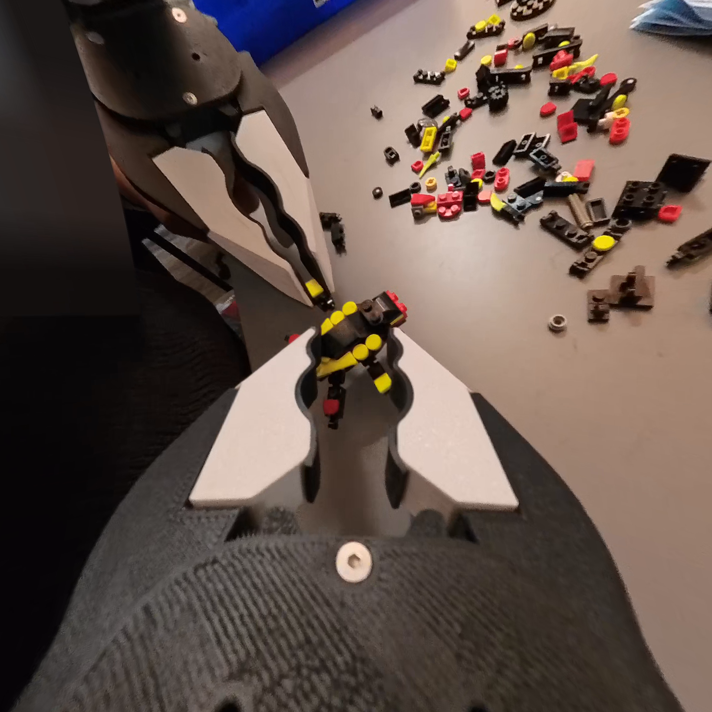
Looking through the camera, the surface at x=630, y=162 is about 17 centimeters away.
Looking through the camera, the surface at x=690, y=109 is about 16 centimeters away.
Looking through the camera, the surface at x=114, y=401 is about 16 centimeters away.
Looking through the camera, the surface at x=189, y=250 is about 160 centimeters away.
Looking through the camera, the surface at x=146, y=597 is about 5 centimeters away.
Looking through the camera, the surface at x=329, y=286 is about 17 centimeters away.
